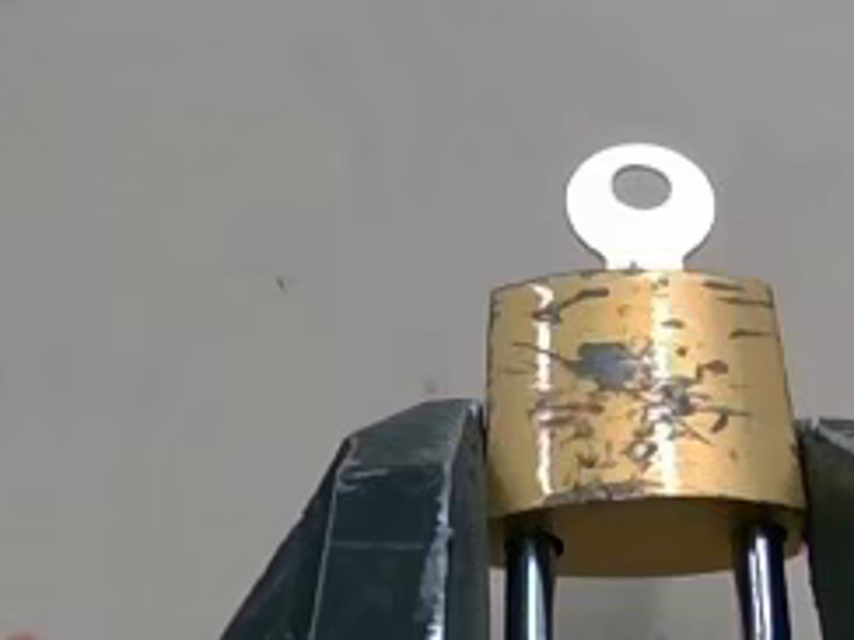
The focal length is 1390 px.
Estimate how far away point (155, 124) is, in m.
0.18
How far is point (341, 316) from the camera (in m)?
0.16
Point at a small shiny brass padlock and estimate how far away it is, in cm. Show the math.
Position in the image: (642, 407)
Edge pixels: (492, 473), (796, 454)
Apparent size = √((796 − 492)² + (473 − 454)²) = 305 px
True size ≈ 2.3 cm
Distance = focal length × true size ÷ apparent size = 1390 × 2.3 ÷ 305 = 10.5 cm
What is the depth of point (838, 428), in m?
0.11
